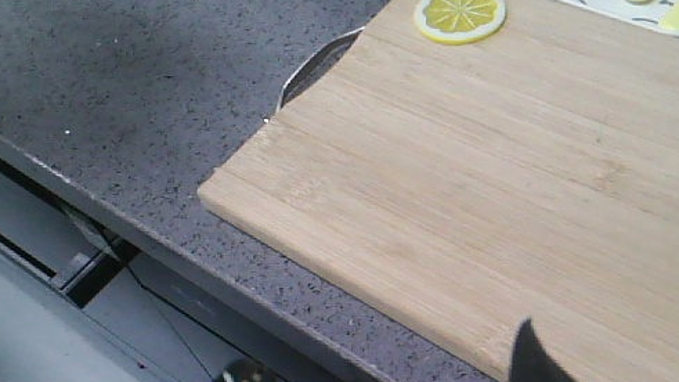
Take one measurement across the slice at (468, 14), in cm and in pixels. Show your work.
Actual span ≈ 5.8 cm
Edges: (414, 14), (505, 14)
Apparent span = 505 − 414 = 91 px
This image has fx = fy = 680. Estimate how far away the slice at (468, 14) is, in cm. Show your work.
Distance from the camera = focal length × actual span ÷ apparent span = 680 × 5.8 ÷ 91 = 43.3 cm
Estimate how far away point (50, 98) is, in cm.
46.3
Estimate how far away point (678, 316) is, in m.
0.301
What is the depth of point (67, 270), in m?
0.623
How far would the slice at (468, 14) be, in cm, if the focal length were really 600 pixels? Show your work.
Distance from the camera = focal length × actual span ÷ apparent span = 600 × 5.8 ÷ 91 = 38.2 cm
